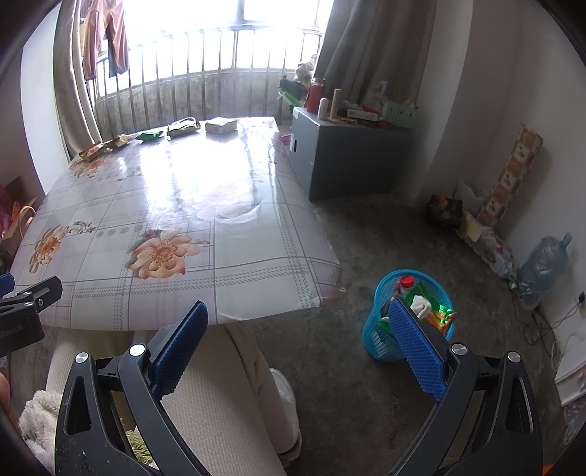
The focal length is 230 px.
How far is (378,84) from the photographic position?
95.5 cm

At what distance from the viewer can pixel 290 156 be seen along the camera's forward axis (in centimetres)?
123.2

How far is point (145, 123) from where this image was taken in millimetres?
1599

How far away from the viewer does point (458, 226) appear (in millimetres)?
982

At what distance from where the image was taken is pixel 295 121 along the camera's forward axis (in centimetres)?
108.0

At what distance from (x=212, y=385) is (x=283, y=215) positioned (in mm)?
217

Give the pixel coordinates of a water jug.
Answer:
[542,263]

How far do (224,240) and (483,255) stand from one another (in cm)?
132.4

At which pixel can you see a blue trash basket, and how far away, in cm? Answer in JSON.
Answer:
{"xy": [379, 342], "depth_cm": 55.8}

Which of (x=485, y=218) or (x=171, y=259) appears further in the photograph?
(x=485, y=218)

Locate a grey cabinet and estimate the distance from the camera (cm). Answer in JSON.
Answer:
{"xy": [344, 153], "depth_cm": 97.7}

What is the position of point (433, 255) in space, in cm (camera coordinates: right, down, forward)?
(64.6, 6.9, 94.6)

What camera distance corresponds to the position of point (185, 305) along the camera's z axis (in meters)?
0.189

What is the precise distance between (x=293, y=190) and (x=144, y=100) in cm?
218.0

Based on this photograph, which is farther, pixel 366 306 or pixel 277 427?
pixel 366 306

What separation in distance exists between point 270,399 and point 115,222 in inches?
13.83

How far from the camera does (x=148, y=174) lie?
34.9 centimetres

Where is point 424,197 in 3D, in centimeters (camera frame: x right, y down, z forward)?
(76.6, -26.6, 121.2)

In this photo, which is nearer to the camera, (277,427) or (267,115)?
(277,427)

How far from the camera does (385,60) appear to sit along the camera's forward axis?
88.9 cm
